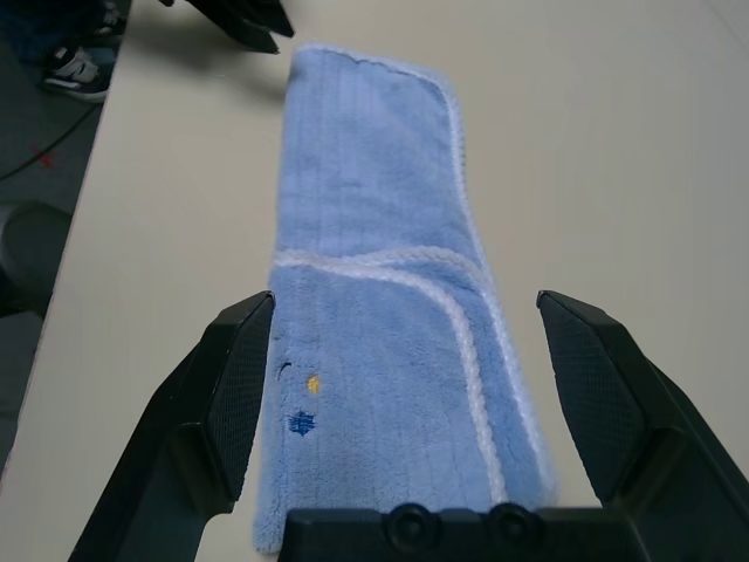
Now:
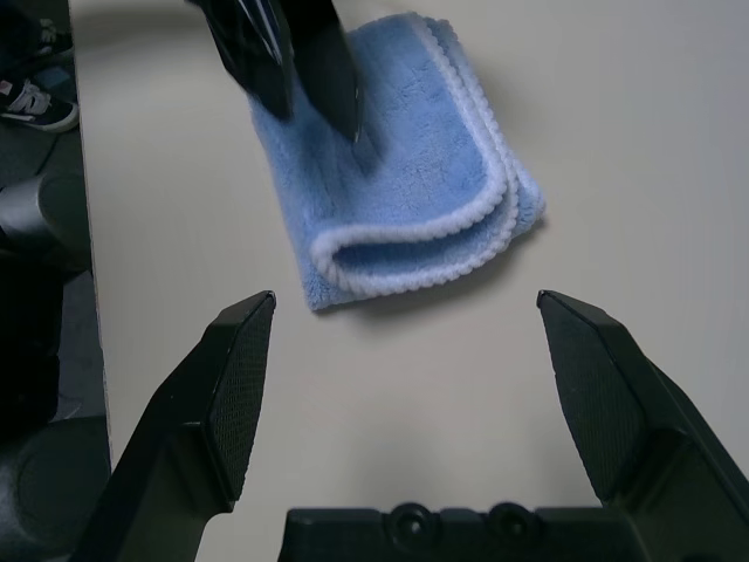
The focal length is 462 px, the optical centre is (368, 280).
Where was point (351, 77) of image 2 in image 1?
moved
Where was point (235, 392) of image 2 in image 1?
on the gripper
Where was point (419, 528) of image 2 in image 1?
on the gripper
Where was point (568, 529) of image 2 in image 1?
on the gripper
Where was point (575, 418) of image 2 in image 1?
on the gripper
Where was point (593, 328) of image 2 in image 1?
on the gripper
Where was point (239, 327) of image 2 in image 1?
on the gripper
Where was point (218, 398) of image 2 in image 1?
on the gripper
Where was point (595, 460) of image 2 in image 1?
on the gripper
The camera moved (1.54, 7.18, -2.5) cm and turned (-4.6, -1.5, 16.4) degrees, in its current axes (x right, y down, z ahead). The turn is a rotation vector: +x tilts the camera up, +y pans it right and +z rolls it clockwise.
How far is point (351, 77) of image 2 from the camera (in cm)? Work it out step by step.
Match in image 1: it moved, so can't triangulate
Depth ≈ 19.5 cm
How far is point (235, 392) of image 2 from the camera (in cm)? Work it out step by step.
Match in image 1: it moves with the camera, so can't triangulate
Depth ≈ 9.4 cm
